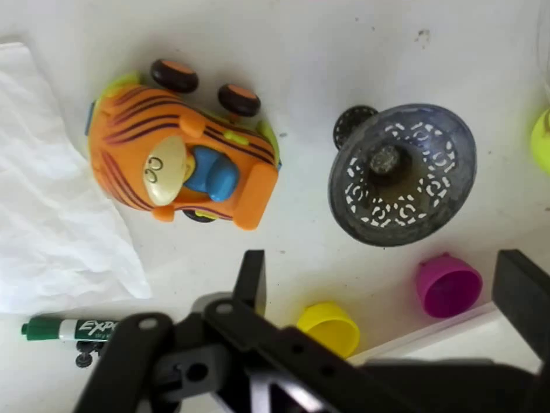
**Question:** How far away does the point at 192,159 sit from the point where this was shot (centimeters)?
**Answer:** It's roughly 26.4 cm from the lens.

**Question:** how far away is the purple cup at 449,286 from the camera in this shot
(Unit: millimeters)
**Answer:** That's 403 mm.

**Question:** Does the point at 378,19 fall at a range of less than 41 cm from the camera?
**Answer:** yes

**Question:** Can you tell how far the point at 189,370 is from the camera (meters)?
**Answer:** About 0.114 m from the camera.

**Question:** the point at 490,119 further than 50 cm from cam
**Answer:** no

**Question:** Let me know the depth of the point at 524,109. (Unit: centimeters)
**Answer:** The camera is 34.1 cm from the point at 524,109.

